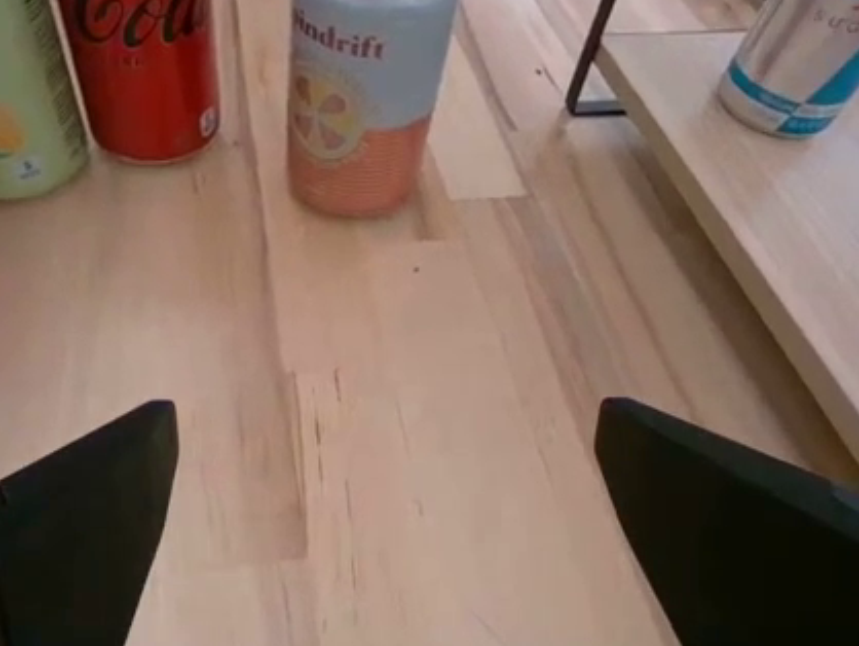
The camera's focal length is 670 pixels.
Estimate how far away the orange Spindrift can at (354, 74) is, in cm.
27.3
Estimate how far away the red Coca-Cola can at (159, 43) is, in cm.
28.2
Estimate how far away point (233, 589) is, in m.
0.217
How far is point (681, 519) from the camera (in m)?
0.085
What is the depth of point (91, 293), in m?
0.284
